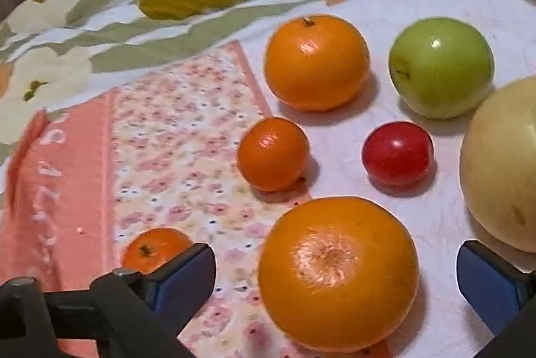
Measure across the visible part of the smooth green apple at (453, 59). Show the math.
True size ≈ 5.5 cm
Edge pixels: (397, 91), (487, 41)
Size in pixels = √((487 − 397)² + (91 − 41)²) = 103 px
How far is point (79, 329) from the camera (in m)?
0.09
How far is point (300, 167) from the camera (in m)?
0.23
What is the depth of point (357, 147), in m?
0.25
